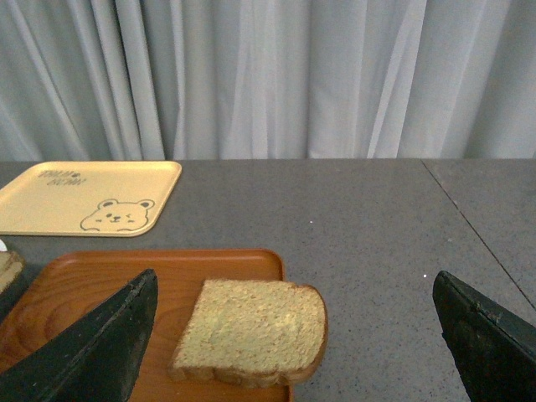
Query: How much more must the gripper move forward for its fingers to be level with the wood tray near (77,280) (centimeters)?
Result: Still 23.8 cm.
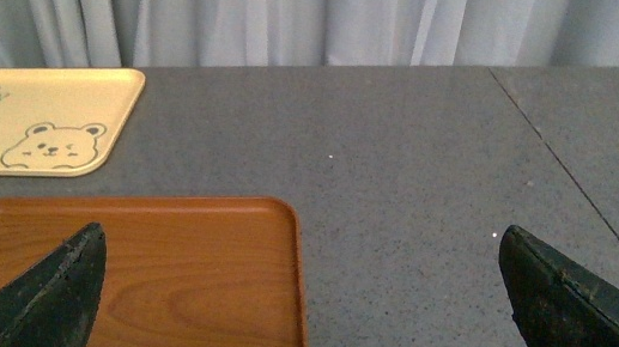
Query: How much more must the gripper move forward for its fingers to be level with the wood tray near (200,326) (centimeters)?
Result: Still 15.2 cm.
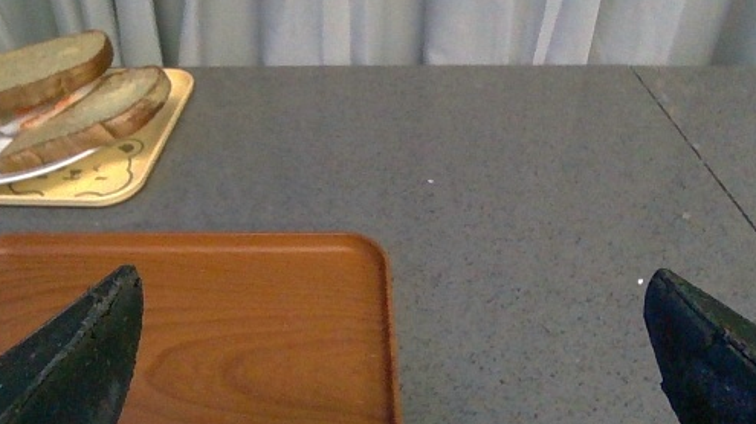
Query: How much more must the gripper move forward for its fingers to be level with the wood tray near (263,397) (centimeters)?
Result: Still 15.1 cm.
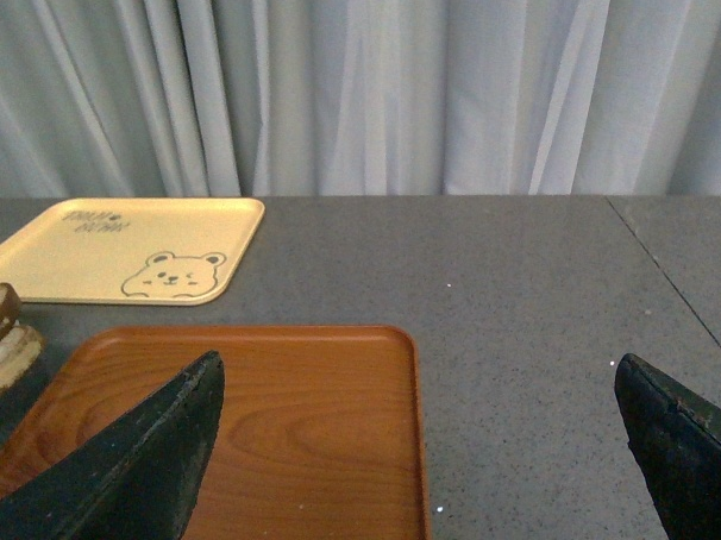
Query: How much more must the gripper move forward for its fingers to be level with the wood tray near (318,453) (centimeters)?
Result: Still 15.1 cm.
